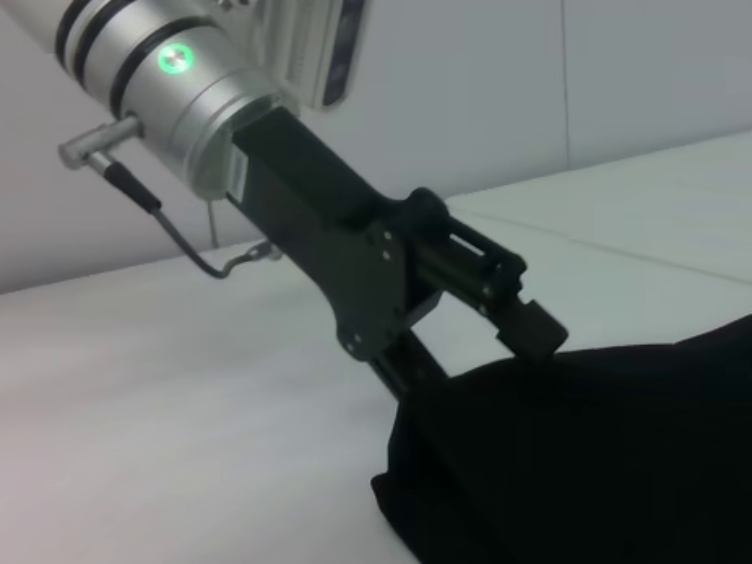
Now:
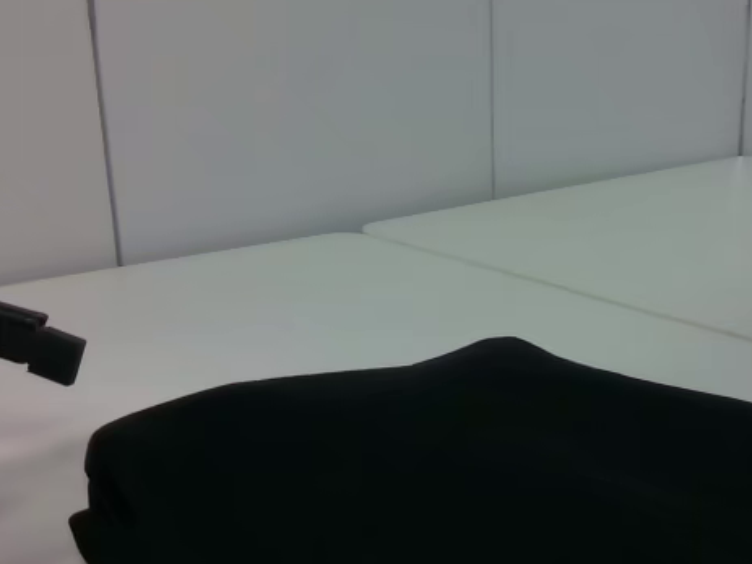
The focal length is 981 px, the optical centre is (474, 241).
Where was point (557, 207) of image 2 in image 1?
[634, 174]
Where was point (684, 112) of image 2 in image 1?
out of view
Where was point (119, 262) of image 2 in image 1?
[215, 244]
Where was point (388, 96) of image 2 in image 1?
[463, 73]
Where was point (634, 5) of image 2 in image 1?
out of view
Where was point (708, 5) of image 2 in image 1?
out of view
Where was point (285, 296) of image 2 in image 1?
hidden
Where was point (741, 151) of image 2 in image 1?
out of view
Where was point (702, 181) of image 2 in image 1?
out of view
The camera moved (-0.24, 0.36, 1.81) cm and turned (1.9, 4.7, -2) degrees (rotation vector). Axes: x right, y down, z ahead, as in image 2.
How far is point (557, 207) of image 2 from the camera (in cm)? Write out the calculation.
Match in image 1: (634, 174)
Lens distortion: small
Without the rotation = (634, 174) rotated by (-1.9, -4.7, 2) degrees = (554, 211)
Shift in y = 211 - 207 = 4 px, too small to triangulate
Depth by eye ≈ 95.9 cm
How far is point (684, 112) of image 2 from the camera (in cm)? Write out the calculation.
Match in image 1: out of view, so can't triangulate
Depth by eye ≈ 115.3 cm
